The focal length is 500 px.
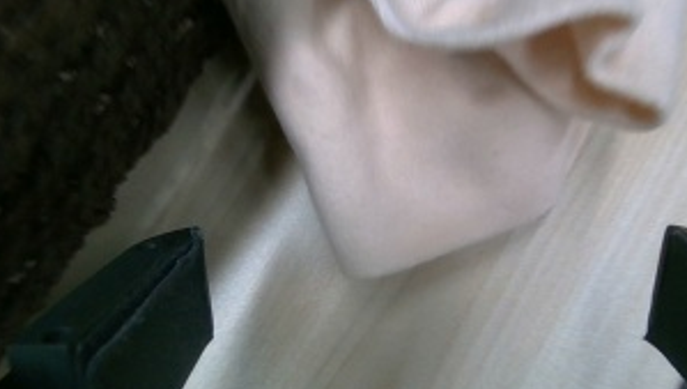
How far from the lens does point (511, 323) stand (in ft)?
0.437

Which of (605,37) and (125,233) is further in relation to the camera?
(125,233)

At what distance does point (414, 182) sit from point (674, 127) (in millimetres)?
85

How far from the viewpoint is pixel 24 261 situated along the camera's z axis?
11.4 centimetres

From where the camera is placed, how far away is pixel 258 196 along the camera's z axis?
0.447 feet

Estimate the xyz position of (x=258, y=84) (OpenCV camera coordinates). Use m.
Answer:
(-0.023, -0.030, 0.140)

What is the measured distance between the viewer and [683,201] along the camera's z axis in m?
0.138

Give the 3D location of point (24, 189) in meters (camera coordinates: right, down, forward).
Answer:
(-0.063, -0.001, 0.103)

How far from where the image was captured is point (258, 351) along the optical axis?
0.431 feet

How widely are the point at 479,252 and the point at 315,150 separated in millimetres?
55

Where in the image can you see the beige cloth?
(435, 134)

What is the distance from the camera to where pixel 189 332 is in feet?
0.283

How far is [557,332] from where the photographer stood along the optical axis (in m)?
0.133

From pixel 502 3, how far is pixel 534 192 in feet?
0.176

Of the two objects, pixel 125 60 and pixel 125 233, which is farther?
pixel 125 233

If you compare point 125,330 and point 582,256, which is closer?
point 125,330

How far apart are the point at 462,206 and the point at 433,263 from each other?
20 mm

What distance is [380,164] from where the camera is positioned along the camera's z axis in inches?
4.63
